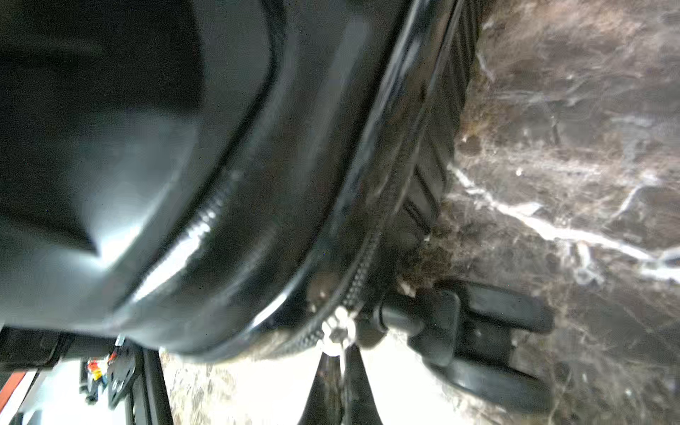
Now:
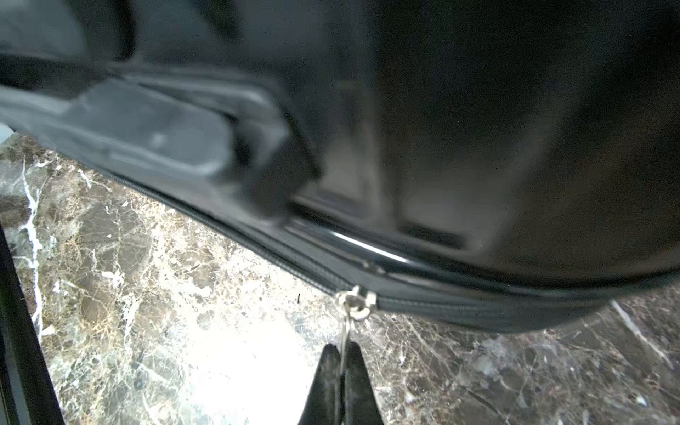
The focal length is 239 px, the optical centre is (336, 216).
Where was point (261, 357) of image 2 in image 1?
[286, 365]
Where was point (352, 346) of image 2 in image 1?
on the gripper
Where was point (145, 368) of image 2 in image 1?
[213, 372]
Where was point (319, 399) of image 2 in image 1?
on the gripper
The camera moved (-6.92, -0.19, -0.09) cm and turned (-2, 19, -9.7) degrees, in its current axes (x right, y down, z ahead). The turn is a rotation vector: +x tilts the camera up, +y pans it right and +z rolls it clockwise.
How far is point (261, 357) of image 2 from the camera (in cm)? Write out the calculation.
Same point in image 1: (286, 365)
Lens distortion: small, but non-square pixels can throw off triangulation
Depth ≈ 18.1 cm
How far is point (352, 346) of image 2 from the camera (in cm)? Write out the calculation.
Same point in image 1: it moves with the camera, so can't triangulate
Depth ≈ 8.9 cm
